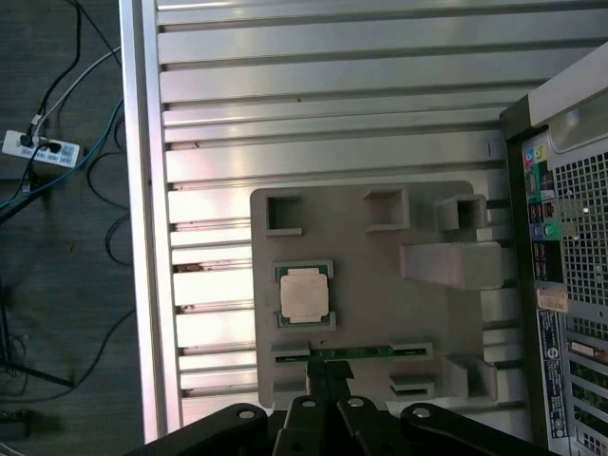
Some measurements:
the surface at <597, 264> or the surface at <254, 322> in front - the surface at <597, 264>
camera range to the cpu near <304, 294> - 34.2cm
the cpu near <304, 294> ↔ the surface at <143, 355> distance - 16.4cm
